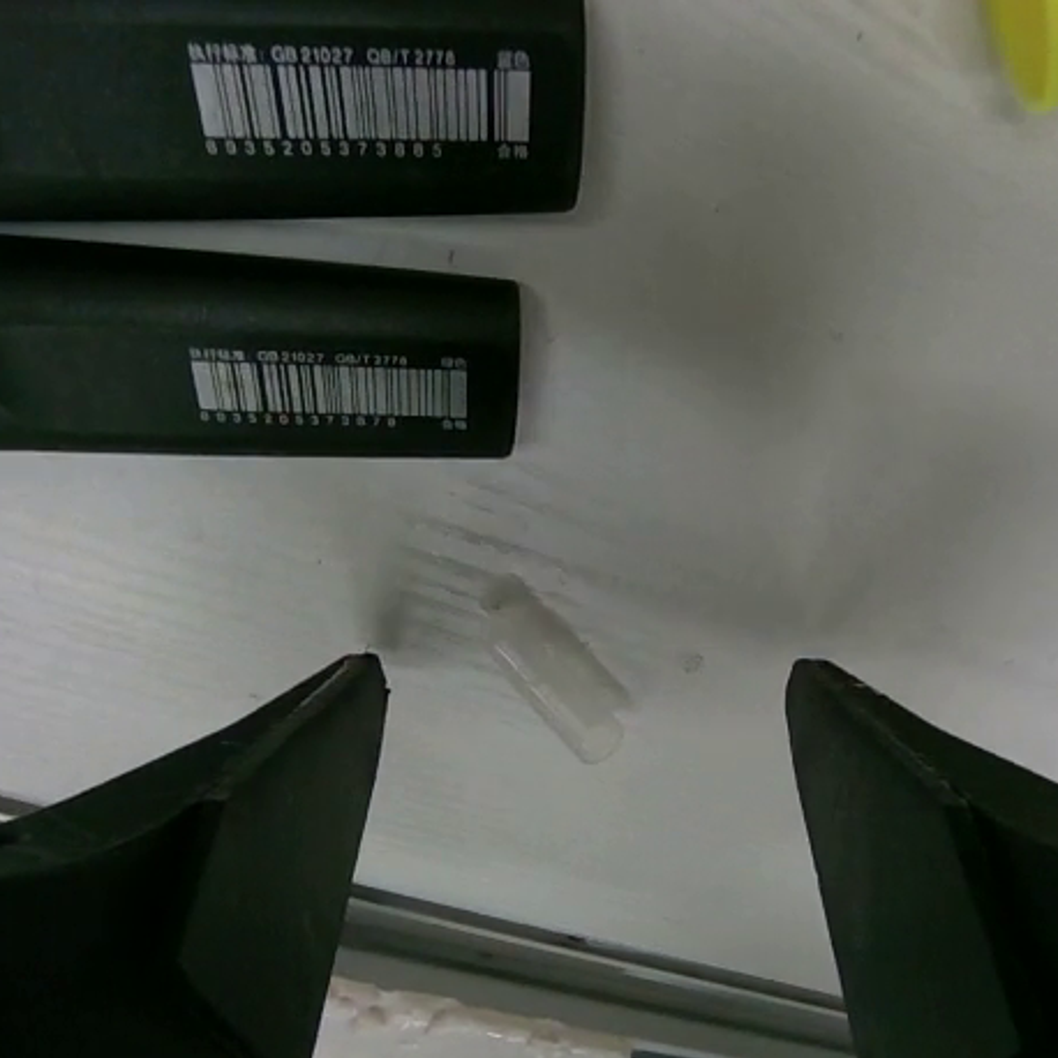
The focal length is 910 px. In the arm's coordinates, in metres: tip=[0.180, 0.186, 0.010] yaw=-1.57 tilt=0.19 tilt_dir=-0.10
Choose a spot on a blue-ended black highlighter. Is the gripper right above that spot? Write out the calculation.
Blue-ended black highlighter: at (1, 109)
Spot straight below the gripper: (581, 649)
Error right in the image ≈ -0.054 m
Error up in the image ≈ 0.090 m
Image right, in the arm's axes = (cos(yaw), sin(yaw)) = (cos(-1.57), sin(-1.57)) = (0.001, -1.000)
Image up, in the arm's axes = (-sin(yaw), cos(yaw)) = (1.000, 0.001)
Move = error right · image right + error up · image up = -0.054 · (0.001, -1.000) + 0.090 · (1.000, 0.001) = (0.090, 0.054) m
Target = tip + move = (0.180, 0.186) + (0.090, 0.054) = (0.270, 0.240) m
Length of the move = √(0.090² + 0.054²) = 0.105 m
Lined up (within 0.02 m)? 0.105 ≥ 0.02, so no
